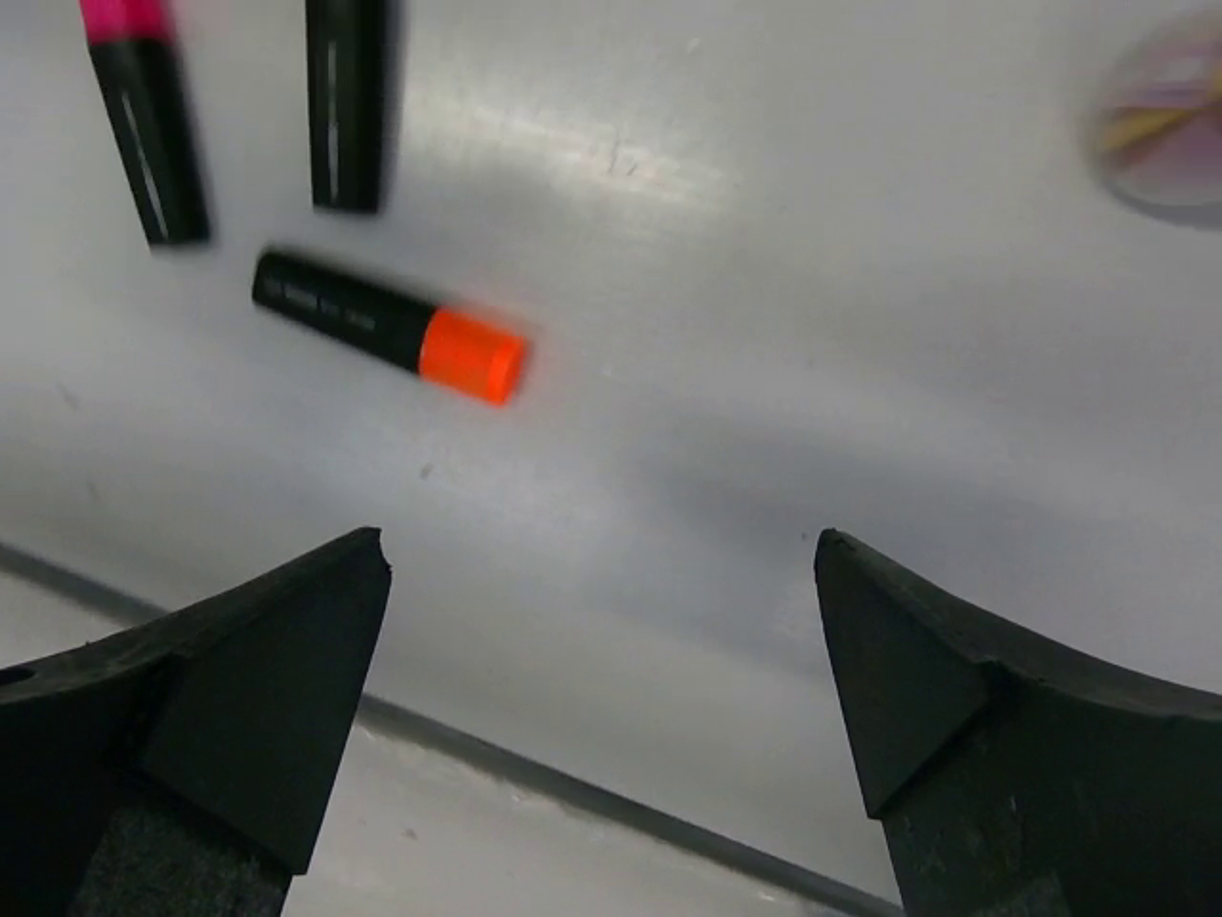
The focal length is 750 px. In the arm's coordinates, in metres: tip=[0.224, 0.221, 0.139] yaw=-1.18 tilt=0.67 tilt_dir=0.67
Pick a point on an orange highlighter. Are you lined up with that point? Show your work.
Orange highlighter: at (392, 331)
Where the gripper would land, going straight down: (689, 429)
Gap right in the picture ≈ -0.103 m
Gap up in the picture ≈ 0.035 m
Picture right, in the arm's axes = (cos(yaw), sin(yaw)) = (cos(-1.18), sin(-1.18)) = (0.381, -0.925)
Picture up, in the arm's axes = (-sin(yaw), cos(yaw)) = (0.925, 0.381)
Move = gap right × picture right + gap up × picture up = -0.103 × (0.381, -0.925) + 0.035 × (0.925, 0.381) = (-0.007, 0.109) m
New position = tip + move = (0.224, 0.221) + (-0.007, 0.109) = (0.217, 0.330) m
Length of the move = √((-0.007)² + 0.109²) = 0.109 m
Lined up (within 0.02 m)? 0.109 ≥ 0.02, so no
